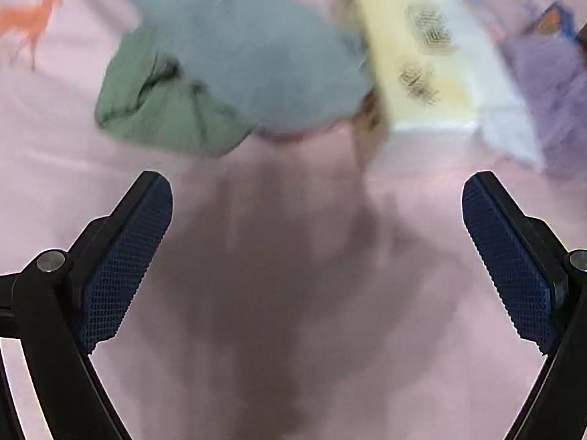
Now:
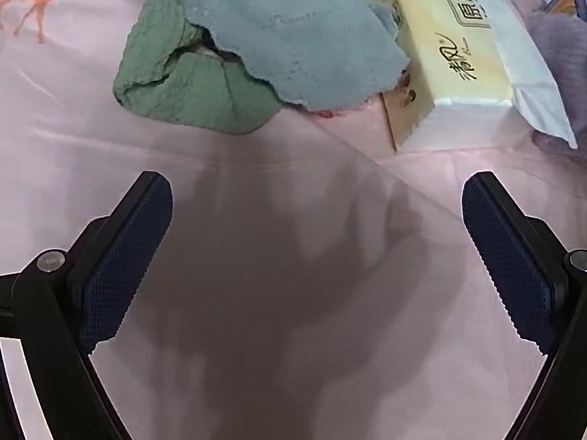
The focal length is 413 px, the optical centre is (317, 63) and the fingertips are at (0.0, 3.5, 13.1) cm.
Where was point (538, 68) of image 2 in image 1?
[506, 90]
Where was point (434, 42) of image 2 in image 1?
[397, 68]
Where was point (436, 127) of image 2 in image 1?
[397, 151]
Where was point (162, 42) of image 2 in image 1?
[138, 72]
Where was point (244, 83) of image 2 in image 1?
[213, 109]
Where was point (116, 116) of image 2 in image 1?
[97, 139]
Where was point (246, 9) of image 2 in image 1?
[214, 40]
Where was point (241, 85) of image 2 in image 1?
[210, 111]
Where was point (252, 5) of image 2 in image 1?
[220, 37]
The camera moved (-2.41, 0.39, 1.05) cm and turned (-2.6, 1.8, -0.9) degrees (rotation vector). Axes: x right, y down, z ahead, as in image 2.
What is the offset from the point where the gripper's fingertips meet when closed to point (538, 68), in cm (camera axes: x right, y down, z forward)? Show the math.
In image 1: (506, 90)
Lens distortion: too large to triangulate
Estimated depth ≈ 21.1 cm
Right of the camera ≈ 12.5 cm
Down from the camera ≈ 0.3 cm
From the fingertips = (right, down, depth) - fingertips = (12.5, 0.3, 21.1) - (0.0, 3.5, 13.1) = (12.5, -3.2, 8.0) cm
Between the fingers? no
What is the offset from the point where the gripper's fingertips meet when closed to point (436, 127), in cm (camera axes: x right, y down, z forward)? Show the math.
In image 1: (397, 151)
Lens distortion: small
With the camera's turn undone = (397, 151) rotated by (2.6, -1.8, 0.9) degrees = (382, 132)
Shift in x = 382 - 436 = -54 px
Pixels from centre = 382 - 317 = 65 px
Depth = (focal length * move right - pixels from centre * move ahead) / shift = (413 * (-2.41) - 65 * 1.05) / (-54) = (-995.33 - 68.25) / (-54) = -1063.58 / (-54) = 19.7 cm
Right of the camera ≈ 5.8 cm
Down from the camera ≈ 3.2 cm
From the fingertips = (right, down, depth) - fingertips = (5.8, 3.2, 19.7) - (0.0, 3.5, 13.1) = (5.8, -0.3, 6.6) cm
Between the fingers? no
